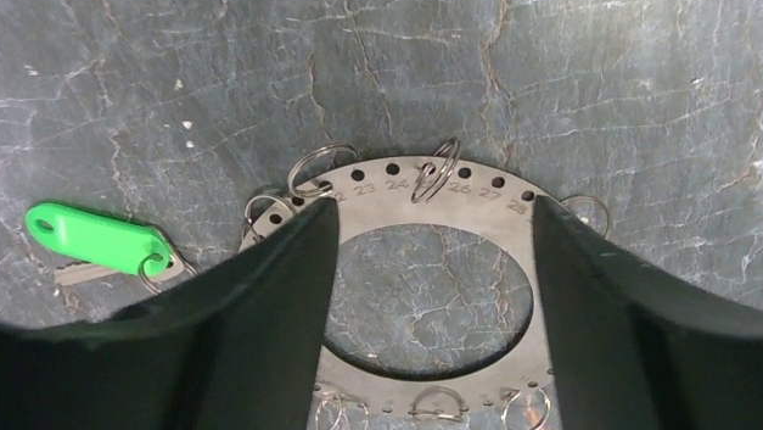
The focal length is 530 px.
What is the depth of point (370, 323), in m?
0.21
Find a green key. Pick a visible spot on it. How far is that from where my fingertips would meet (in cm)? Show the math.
Where the fingertips would meet: pixel (433, 205), depth ~ 14.9 cm
Green key: pixel (107, 241), depth ~ 18.1 cm
Ahead = object depth - fingertip depth = 18.1 - 14.9 = 3.2 cm
Right of the fingertips ~ -11.3 cm
Down from the fingertips ~ 1.7 cm
Total distance = sqrt(ahead**2 + right**2 + down**2) = sqrt(3.2**2 + (-11.3)**2 + 1.7**2) = 11.9 cm
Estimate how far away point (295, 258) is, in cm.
10.1
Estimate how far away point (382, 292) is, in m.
0.20
